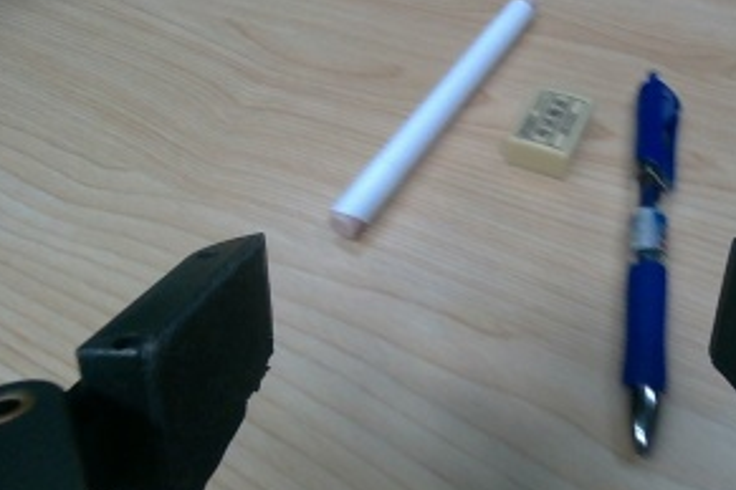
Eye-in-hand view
width of the small beige eraser: 20 mm
